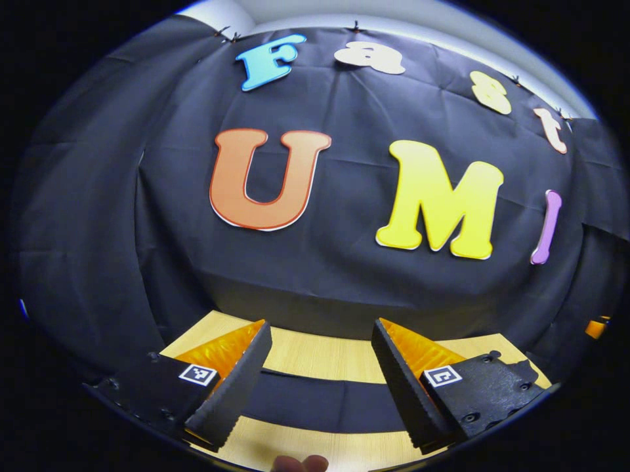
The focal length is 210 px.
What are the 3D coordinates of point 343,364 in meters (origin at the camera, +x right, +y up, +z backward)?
(0.069, -0.383, -0.453)

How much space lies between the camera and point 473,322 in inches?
18.31

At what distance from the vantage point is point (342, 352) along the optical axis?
50.5 cm

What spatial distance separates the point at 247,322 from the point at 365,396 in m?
0.432

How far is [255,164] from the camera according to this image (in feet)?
1.612

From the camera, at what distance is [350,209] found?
470mm

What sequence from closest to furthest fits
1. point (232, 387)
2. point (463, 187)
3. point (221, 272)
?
point (232, 387) < point (463, 187) < point (221, 272)

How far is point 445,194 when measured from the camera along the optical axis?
434 millimetres

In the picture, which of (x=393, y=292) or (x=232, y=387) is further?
(x=393, y=292)

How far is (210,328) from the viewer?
51.4cm

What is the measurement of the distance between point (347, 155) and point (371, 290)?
37.6 centimetres

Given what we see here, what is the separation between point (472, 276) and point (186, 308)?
0.923m

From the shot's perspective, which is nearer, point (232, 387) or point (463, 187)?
point (232, 387)

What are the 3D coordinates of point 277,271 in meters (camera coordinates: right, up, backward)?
(-0.095, -0.098, -0.509)

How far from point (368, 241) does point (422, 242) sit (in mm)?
136

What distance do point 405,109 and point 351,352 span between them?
772 mm

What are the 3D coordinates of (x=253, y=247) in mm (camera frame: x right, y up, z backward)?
(-154, -32, -510)

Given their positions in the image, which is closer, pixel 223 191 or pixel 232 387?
pixel 232 387

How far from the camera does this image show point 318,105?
45.5 centimetres

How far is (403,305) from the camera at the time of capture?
1.581 feet

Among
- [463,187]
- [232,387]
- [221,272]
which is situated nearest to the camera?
[232,387]

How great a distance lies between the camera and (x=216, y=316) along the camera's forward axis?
587 millimetres

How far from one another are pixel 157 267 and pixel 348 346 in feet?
2.222
